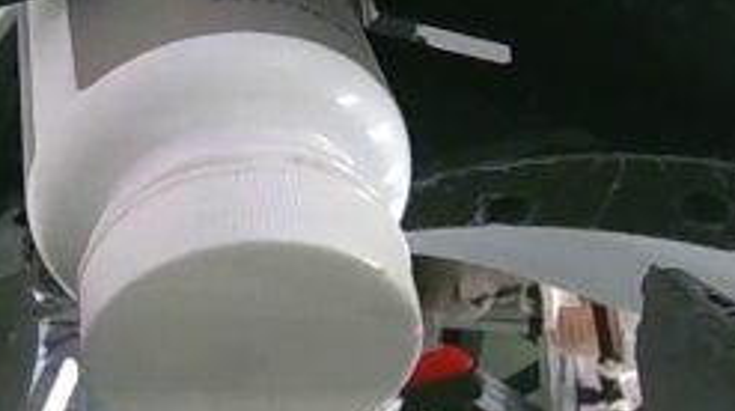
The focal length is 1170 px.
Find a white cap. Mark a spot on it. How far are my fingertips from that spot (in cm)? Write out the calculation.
Where the fingertips would meet: at (329, 287), depth ≈ 14.9 cm
White cap: at (251, 311), depth ≈ 12.8 cm
Forward = object depth - fingertip depth = 12.8 - 14.9 = -2.1 cm
Right of the fingertips ≈ -0.9 cm
Down from the fingertips ≈ 0.0 cm
Distance = sqrt(forward^2 + right^2 + down^2) = sqrt((-2.1)^2 + (-0.9)^2 + 0.0^2) = 2.3 cm
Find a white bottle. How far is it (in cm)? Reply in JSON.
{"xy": [218, 165], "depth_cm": 13.2}
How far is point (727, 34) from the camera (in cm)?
18.3
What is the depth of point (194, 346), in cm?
13.0
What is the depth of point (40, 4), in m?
0.166
